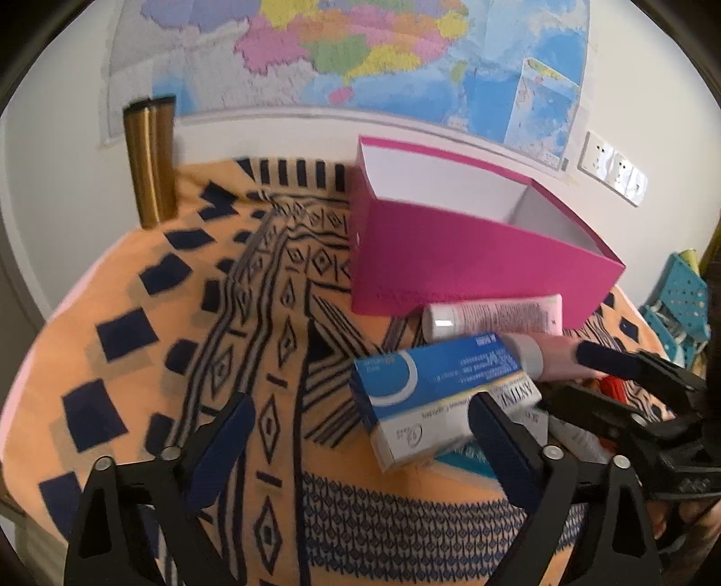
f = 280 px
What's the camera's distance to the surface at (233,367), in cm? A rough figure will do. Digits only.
18
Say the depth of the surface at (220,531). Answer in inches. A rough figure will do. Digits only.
4
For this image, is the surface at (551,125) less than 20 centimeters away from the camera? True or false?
false
